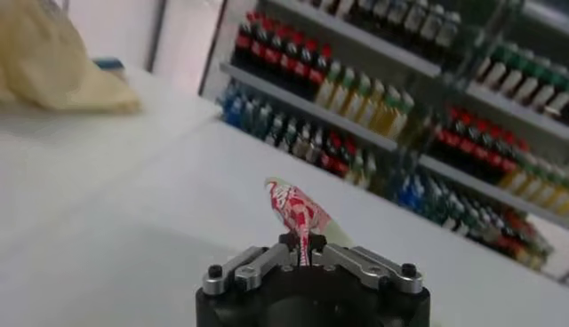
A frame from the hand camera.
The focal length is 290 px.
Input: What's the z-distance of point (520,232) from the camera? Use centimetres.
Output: Its depth is about 143.5 centimetres.
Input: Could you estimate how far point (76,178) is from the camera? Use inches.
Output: Close to 12.8 inches.
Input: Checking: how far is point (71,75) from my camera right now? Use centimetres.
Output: Its depth is about 42.0 centimetres.
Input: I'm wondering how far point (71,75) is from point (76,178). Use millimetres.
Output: Just about 190 millimetres.
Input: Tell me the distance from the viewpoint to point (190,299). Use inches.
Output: Point (190,299) sits about 10.3 inches away.
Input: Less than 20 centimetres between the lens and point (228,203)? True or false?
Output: false
